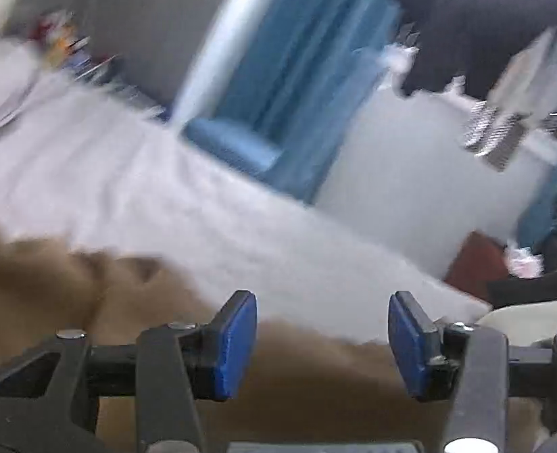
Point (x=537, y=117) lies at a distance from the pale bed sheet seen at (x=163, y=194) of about 1.72 metres.
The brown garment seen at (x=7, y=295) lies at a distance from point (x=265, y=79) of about 2.25 metres.
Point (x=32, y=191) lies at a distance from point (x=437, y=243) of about 2.54 metres.
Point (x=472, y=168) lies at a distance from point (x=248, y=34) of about 1.42 metres.
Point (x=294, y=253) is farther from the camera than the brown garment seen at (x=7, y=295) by 0.49 metres.
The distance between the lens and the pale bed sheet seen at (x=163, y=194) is 0.81 metres.
